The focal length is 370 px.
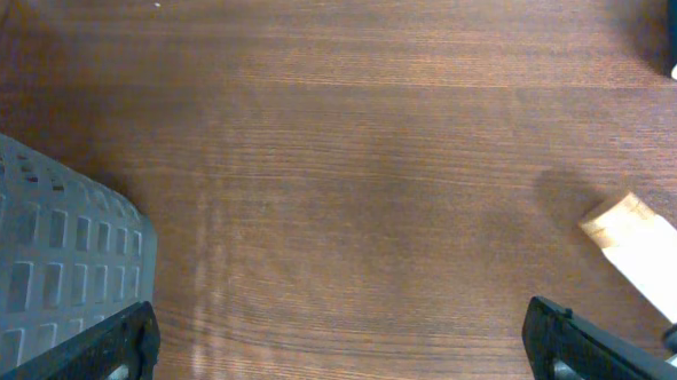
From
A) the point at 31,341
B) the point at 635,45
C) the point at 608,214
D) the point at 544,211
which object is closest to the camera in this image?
the point at 31,341

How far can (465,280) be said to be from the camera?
0.34 meters

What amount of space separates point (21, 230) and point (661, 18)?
0.57m

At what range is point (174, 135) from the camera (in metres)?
0.42

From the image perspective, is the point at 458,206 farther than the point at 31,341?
Yes

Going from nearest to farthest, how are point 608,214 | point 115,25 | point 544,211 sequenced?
point 608,214
point 544,211
point 115,25

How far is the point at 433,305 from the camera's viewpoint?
33.8cm

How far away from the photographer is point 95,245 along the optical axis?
278 mm

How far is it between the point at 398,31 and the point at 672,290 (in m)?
0.35

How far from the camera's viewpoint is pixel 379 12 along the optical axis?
42.1 cm

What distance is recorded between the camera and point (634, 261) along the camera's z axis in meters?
0.29

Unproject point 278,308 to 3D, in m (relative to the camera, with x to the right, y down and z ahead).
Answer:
(-0.057, 0.113, 0.356)

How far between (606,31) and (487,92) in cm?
14.1

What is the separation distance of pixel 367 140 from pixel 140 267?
0.819 ft

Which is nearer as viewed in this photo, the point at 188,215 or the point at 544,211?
the point at 544,211

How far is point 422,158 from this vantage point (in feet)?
1.23

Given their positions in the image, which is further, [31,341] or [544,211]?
[544,211]

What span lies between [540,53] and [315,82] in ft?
0.79

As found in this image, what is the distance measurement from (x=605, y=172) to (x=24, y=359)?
46.4cm

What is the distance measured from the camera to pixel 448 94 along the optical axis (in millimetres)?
386

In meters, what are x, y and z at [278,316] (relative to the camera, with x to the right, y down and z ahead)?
(-0.056, 0.120, 0.354)

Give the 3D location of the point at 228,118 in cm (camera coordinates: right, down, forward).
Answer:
(-12.2, -7.9, 41.4)

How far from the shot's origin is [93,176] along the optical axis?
419mm
